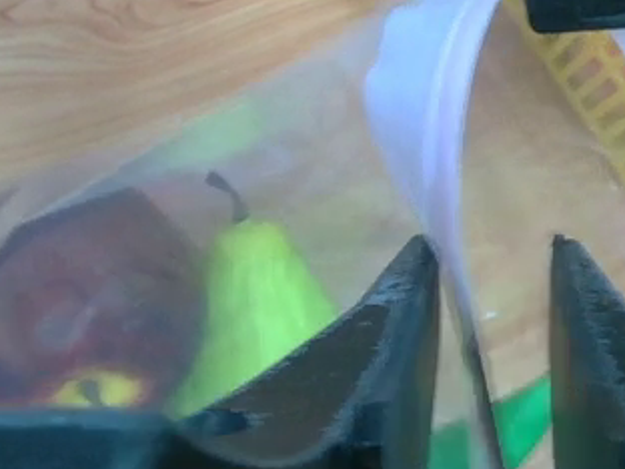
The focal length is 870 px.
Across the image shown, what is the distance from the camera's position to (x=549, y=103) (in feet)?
1.63

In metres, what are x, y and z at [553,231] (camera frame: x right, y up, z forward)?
(0.135, 0.001, 0.472)

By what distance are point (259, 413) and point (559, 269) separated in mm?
63

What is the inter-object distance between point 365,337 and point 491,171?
0.39 m

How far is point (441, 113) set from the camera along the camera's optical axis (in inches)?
5.47

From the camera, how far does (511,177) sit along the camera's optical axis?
1.563ft

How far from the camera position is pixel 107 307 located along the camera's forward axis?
1.352 feet

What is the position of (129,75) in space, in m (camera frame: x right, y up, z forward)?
(-0.088, 0.080, 0.452)

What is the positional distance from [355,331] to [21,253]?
13.26 inches

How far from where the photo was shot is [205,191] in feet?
1.44

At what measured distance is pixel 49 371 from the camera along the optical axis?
0.40 m

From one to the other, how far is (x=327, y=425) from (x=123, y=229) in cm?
35.9

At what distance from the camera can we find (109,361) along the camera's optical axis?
405mm

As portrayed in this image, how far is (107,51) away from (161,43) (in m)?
0.03

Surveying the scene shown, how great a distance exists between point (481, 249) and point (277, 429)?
0.40m

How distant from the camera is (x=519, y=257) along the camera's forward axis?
1.521 ft

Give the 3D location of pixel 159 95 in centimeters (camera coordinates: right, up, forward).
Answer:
(-7.4, 7.0, 45.2)

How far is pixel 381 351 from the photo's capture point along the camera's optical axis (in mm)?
97
